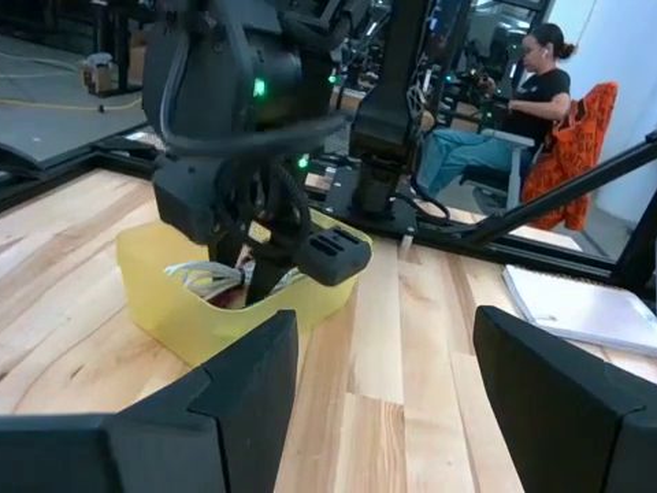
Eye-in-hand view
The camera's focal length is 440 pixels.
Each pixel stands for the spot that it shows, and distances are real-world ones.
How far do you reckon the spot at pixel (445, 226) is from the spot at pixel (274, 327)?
538 mm
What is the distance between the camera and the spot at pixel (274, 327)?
92 mm
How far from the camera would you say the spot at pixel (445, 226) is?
601 mm
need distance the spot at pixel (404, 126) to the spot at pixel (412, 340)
250 mm
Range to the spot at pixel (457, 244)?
583 mm
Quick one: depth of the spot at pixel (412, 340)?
396 mm
